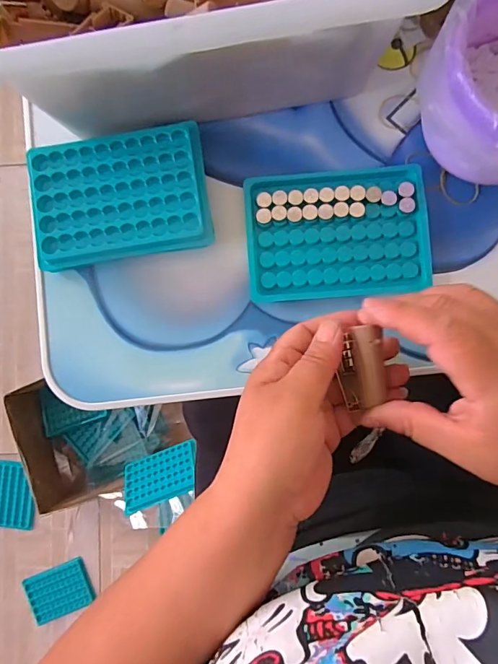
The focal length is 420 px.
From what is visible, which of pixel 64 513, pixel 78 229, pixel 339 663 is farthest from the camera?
pixel 64 513

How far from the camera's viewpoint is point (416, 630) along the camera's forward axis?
0.177 m

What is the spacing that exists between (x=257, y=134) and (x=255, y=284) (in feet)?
0.398

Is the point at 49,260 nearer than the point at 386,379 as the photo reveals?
No

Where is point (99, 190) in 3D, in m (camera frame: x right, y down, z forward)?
(-0.111, -0.105, 0.311)

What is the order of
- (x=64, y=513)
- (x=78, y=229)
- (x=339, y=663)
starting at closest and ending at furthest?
1. (x=339, y=663)
2. (x=78, y=229)
3. (x=64, y=513)

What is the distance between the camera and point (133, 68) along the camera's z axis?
0.260 metres

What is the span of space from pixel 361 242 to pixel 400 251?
0.097 ft

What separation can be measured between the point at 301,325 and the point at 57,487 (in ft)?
2.213

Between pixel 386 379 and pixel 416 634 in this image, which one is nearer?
pixel 416 634

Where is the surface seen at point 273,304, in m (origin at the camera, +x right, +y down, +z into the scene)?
(0.019, -0.021, 0.317)

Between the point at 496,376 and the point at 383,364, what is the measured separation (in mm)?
67

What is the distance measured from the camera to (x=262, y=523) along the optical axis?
0.717 ft

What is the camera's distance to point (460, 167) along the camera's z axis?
0.283 meters

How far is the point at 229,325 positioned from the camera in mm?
322

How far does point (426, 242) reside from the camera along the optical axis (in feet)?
1.017

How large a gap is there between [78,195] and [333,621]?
1.026 ft

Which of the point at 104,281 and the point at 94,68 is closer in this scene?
the point at 94,68

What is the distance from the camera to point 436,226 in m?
0.311

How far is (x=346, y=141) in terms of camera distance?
0.328 metres

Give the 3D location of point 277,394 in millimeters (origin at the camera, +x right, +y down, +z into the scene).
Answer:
(16, 35, 233)

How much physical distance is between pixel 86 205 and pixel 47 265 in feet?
0.178

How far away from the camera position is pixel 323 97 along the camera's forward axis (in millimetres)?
325
